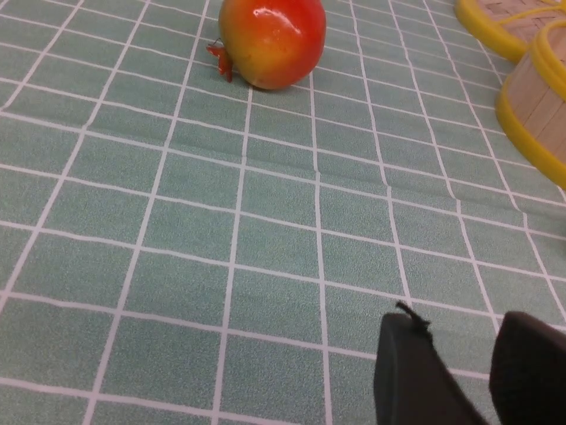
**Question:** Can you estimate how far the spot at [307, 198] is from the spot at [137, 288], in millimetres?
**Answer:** ~121 millimetres

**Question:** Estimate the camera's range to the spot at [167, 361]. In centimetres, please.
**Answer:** ~21.6 centimetres

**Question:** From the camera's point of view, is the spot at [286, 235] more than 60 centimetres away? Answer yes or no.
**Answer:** no

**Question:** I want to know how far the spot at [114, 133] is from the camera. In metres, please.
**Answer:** ~0.311 metres

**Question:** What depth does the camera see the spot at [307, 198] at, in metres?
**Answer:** ~0.317 metres

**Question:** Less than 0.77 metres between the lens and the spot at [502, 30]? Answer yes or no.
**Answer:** yes

